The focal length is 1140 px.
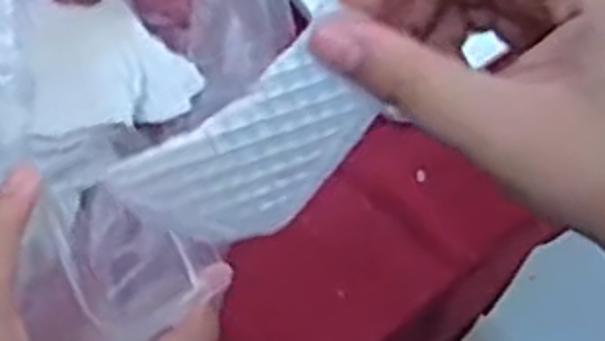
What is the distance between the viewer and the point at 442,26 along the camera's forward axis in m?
0.325

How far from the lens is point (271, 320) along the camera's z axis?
0.554m

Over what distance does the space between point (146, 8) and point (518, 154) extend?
0.348 meters

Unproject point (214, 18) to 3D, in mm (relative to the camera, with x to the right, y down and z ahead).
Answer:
(-46, -79, 592)

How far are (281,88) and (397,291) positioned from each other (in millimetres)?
269

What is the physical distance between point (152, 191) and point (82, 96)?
249 millimetres

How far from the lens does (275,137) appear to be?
0.310 meters

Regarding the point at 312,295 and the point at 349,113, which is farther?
the point at 312,295

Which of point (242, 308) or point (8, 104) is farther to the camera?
point (242, 308)

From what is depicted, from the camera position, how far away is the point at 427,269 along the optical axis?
54.8cm

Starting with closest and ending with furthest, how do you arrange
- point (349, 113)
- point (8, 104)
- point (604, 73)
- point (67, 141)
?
point (604, 73) < point (349, 113) < point (8, 104) < point (67, 141)

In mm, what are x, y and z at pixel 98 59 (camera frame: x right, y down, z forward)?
(-101, -55, 563)

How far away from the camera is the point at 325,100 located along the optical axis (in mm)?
304

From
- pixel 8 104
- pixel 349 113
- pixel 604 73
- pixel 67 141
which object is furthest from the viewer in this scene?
pixel 67 141

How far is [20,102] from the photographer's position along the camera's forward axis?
0.444m

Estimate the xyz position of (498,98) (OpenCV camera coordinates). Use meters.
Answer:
(0.048, -0.017, 0.278)

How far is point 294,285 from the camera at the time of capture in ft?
1.807

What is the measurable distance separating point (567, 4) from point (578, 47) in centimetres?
1.1

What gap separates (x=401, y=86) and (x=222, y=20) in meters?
0.320

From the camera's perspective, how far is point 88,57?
1.838 feet

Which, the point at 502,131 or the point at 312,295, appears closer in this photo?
the point at 502,131

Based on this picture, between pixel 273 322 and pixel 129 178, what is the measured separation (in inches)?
10.12

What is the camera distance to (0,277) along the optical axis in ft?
0.950
